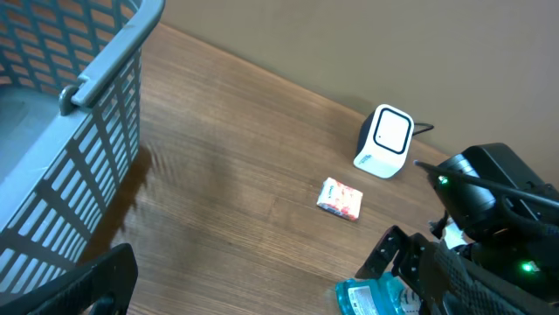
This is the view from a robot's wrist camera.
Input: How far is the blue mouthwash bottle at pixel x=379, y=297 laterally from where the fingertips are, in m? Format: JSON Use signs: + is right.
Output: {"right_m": 0.124}
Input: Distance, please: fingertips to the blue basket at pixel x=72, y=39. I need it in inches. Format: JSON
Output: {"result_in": 16.0}
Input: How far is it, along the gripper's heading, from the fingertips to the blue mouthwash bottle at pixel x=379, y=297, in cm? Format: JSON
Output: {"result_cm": 16.9}
